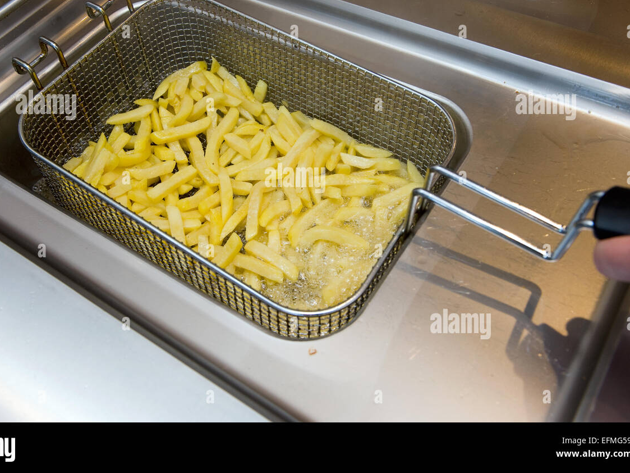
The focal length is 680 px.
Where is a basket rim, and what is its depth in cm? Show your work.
Pixel: (185, 248)
Edge pixels: (57, 77), (396, 241)
Size in the image = √((396 - 57)² + (241 - 77)²) = 377 px
True size ≈ 28.6 cm
Distance from the camera = focal length · true size / size in the image = 680 · 28.6 / 377 = 51.6 cm
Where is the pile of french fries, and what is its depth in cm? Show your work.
Pixel: (253, 183)
Edge pixels: (107, 122), (387, 239)
Size in the image = √((387 - 107)² + (239 - 122)²) = 303 px
True size ≈ 28.9 cm
Distance from the camera = focal length · true size / size in the image = 680 · 28.9 / 303 = 64.9 cm
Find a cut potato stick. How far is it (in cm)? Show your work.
Pixel: (272, 258)
Edge pixels: (247, 242), (297, 275)
Size in the image = √((297 - 247)² + (275 - 242)²) = 60 px
True size ≈ 5.2 cm
Distance from the camera = focal length · true size / size in the image = 680 · 5.2 / 60 = 58.9 cm
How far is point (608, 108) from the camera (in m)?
0.64
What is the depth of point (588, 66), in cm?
64.8
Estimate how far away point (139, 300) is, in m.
0.54
